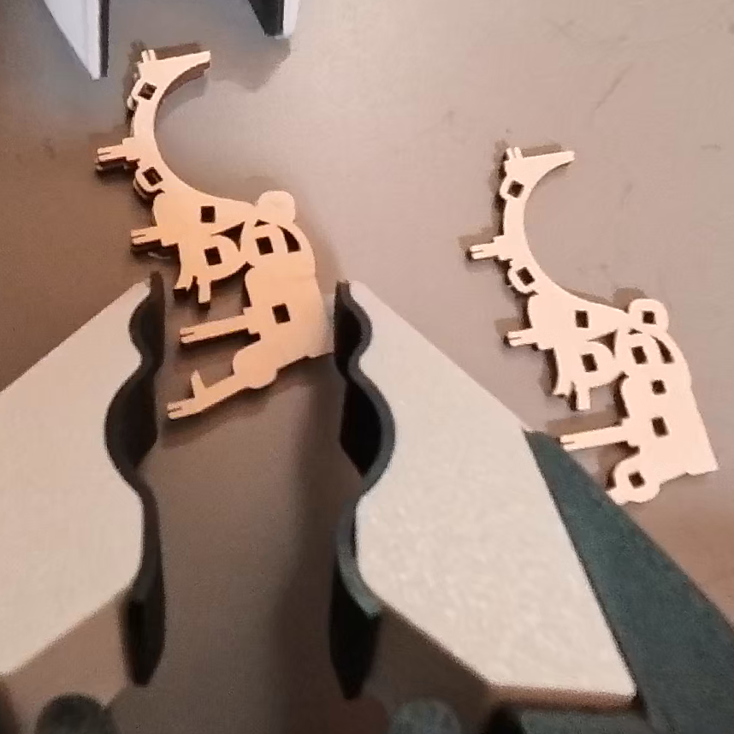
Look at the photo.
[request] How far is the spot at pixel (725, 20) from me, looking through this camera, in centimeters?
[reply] 20.1 centimeters
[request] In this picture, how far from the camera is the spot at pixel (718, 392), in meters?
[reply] 0.174 meters
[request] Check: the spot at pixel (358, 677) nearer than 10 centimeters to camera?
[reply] Yep
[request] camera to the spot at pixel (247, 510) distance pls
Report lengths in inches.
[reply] 5.7 inches
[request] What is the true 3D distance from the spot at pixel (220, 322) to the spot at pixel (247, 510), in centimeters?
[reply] 4.1 centimeters
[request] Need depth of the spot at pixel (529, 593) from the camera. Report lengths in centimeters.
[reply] 7.6 centimeters
